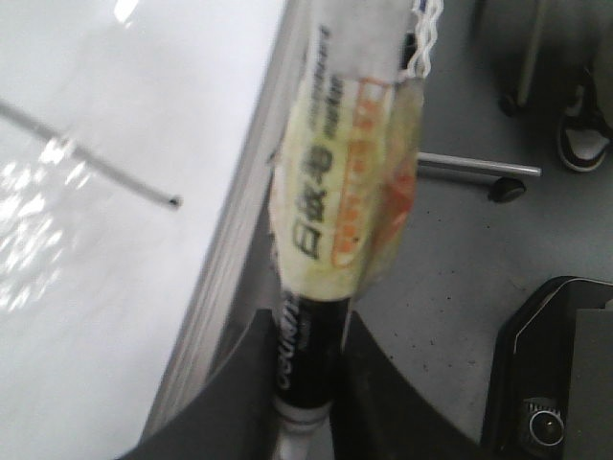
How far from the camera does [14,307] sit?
16.6 centimetres

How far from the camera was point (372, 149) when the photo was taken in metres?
0.07

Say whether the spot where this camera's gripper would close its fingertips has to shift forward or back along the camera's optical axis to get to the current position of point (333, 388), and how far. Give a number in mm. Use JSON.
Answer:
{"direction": "back", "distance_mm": 23}

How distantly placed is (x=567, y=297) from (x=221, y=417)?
35.50 inches

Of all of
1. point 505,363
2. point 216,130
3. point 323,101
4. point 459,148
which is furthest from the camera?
point 459,148

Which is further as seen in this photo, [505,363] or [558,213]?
[558,213]

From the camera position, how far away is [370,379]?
0.08 m

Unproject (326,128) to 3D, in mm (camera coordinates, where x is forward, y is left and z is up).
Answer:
(70, -3, 12)

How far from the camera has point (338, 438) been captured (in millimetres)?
96

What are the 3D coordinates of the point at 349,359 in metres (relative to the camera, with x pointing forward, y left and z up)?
(0.090, -0.008, -0.028)

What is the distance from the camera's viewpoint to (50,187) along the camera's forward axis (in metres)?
0.17

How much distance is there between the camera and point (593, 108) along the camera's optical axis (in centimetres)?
101.1

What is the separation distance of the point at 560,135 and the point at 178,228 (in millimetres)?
1066

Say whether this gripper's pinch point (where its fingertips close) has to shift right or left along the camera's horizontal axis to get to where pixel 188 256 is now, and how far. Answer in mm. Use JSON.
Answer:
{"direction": "left", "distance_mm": 51}

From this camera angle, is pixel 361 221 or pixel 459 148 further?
pixel 459 148

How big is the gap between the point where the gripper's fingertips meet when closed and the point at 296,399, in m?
0.02

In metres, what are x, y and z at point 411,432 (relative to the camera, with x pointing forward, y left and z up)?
(0.068, -0.015, -0.031)

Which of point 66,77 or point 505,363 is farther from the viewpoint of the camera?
point 505,363

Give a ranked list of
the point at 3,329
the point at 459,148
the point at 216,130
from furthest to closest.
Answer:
the point at 459,148
the point at 216,130
the point at 3,329

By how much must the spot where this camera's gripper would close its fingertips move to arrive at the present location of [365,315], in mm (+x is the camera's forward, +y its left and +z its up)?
(896, -125, -191)

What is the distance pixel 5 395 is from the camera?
0.530 ft

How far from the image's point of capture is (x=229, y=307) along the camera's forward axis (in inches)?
8.29

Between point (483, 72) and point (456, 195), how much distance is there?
32.6 cm

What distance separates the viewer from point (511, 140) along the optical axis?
1.08 metres

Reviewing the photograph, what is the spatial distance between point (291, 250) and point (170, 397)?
142 millimetres

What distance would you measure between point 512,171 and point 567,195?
13.0cm

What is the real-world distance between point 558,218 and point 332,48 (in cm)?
107.9
